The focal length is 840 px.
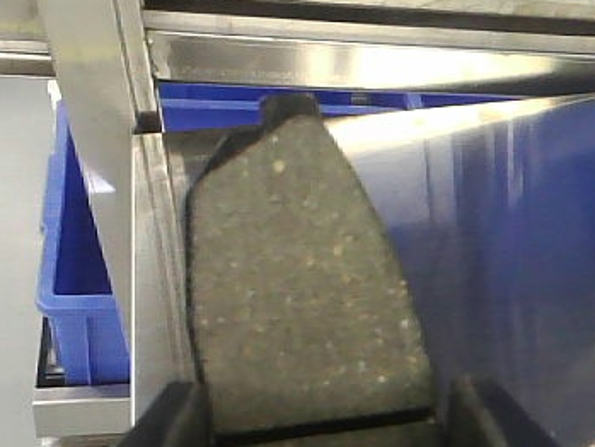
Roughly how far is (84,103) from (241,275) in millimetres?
499

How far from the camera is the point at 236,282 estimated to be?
4.67 inches

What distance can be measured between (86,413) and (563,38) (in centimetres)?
63.2

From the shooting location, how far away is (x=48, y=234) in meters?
0.904

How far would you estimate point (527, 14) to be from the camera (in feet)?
2.140

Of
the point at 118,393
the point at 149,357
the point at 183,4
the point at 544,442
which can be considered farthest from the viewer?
the point at 118,393

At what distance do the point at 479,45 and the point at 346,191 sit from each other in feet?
1.779

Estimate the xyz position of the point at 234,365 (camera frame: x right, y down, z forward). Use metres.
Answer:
(-0.008, 0.019, 0.112)

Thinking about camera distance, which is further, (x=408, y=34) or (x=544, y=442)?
(x=408, y=34)

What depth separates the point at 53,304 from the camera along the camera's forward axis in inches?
32.97

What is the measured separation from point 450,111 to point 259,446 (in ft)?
1.804

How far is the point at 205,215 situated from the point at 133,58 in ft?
1.549

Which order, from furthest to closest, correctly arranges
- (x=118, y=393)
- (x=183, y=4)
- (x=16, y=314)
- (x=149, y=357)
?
(x=16, y=314), (x=118, y=393), (x=183, y=4), (x=149, y=357)

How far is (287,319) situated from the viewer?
0.114 m

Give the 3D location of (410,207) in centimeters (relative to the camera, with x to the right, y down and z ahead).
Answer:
(7.4, -1.1, 55.0)

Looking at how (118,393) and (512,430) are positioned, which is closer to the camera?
(512,430)

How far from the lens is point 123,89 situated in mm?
587

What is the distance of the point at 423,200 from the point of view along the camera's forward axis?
0.555m

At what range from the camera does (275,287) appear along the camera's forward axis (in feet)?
0.385

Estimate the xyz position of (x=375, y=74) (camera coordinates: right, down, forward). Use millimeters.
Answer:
(59, -112, 630)

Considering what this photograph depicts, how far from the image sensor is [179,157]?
59.4 cm
